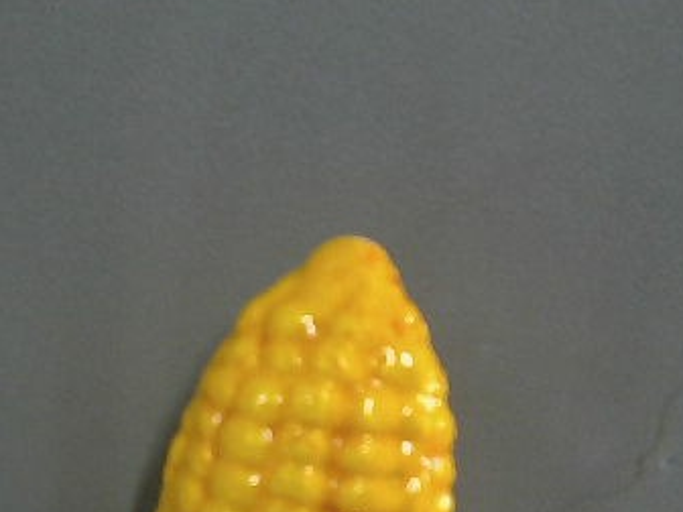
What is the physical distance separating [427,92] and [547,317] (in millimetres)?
39

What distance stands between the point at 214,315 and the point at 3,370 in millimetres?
34

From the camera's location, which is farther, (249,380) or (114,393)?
(114,393)

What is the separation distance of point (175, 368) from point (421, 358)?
4.2 cm

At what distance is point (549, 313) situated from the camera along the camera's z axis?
150mm

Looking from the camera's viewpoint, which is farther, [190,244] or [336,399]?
[190,244]

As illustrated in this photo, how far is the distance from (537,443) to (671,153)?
48 mm

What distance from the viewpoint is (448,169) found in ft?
0.473

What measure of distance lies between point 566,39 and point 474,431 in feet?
0.198

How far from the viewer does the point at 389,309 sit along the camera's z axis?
4.78 inches

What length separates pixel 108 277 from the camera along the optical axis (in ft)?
0.454

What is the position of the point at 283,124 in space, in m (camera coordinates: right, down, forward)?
(-0.009, -0.019, 0.140)

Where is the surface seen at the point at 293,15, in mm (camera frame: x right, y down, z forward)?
(-7, -34, 138)

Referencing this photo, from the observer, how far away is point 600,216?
0.149 meters

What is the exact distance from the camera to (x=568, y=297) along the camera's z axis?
15.0cm

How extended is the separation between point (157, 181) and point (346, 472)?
0.171ft

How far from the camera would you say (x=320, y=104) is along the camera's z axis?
5.51 inches

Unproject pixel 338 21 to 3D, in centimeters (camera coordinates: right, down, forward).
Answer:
(-0.1, -3.3, 13.9)

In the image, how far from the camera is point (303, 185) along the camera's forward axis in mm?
141

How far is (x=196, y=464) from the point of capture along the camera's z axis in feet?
0.395

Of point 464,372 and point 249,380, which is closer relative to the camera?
point 249,380
